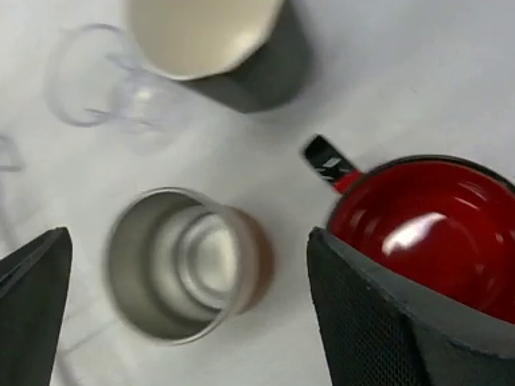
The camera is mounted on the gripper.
**Question:** How far does the TCP still need to travel forward to reach the level of the red mug?
**Answer:** About 5.5 cm

**Question:** How far away from the fingertips is the glossy black handle near (331, 164)?
**Answer:** About 18.4 cm

**Question:** State whether the red mug appears left or right of the gripper.
**Answer:** Right

